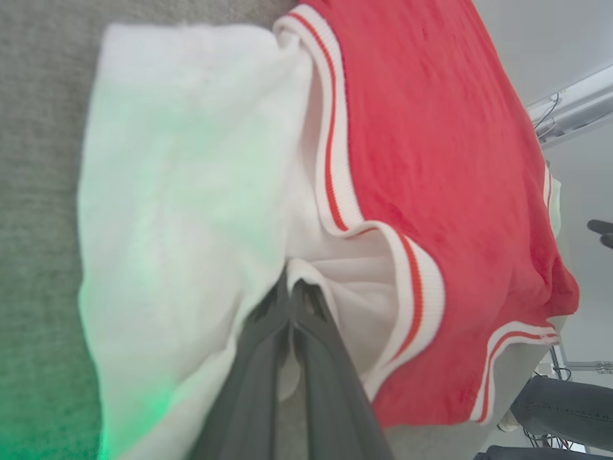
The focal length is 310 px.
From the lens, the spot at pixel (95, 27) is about 8 cm away.
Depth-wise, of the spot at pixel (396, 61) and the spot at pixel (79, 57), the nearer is the spot at pixel (79, 57).
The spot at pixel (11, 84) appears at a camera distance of 7 cm.
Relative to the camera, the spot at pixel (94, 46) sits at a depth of 8 cm.
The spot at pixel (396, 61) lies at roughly 17 cm from the camera.
